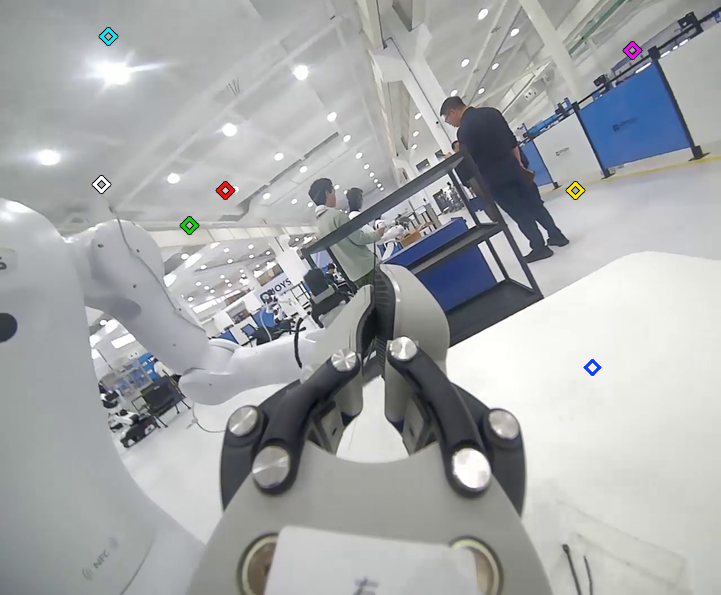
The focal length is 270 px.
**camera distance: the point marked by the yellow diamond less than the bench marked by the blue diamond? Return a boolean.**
False

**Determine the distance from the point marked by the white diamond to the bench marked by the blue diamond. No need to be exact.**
19 ft

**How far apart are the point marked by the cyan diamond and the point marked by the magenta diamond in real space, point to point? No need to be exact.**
23 ft

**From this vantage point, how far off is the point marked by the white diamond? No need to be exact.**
12 ft

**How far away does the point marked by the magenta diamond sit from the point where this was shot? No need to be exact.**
12 ft

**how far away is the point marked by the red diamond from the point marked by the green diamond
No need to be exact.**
3 ft

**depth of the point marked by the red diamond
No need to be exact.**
18 ft

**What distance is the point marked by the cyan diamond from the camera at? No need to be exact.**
8 ft

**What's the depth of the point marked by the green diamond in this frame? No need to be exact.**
17 ft

